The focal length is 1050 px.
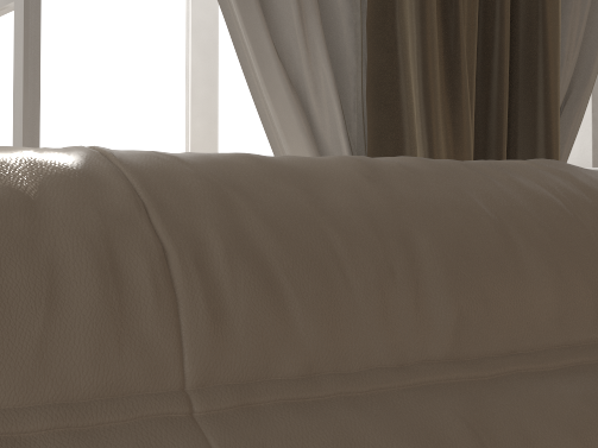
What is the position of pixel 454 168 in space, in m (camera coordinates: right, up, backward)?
(0.20, 0.07, -1.34)

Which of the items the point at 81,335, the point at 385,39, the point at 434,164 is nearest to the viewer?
the point at 81,335

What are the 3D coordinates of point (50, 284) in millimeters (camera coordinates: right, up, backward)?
(-210, -51, -892)

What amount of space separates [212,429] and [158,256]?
0.16 meters

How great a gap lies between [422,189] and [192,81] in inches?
63.3

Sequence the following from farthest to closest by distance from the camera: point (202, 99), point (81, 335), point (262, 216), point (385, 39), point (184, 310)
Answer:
point (202, 99) > point (385, 39) > point (262, 216) > point (184, 310) > point (81, 335)

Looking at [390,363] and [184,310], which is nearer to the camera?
[184,310]

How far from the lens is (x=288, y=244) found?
3.44 feet

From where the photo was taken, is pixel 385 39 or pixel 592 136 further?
pixel 592 136

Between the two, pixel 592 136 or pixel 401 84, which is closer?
pixel 401 84

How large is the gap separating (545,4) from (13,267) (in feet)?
5.01

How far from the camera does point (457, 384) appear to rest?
1.09 m

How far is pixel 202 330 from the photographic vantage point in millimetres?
951

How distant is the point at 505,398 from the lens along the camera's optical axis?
1.10 metres

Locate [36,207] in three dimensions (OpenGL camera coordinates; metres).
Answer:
(-0.24, 0.02, -0.94)

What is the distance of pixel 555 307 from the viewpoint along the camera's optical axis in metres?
1.21

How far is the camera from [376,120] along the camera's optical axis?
1951mm

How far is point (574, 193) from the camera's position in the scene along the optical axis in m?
1.37

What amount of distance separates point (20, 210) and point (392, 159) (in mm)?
556

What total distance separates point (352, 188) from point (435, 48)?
0.82m

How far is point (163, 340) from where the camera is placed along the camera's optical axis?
931mm

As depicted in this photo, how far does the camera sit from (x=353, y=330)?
3.44ft

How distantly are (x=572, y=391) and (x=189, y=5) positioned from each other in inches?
73.3
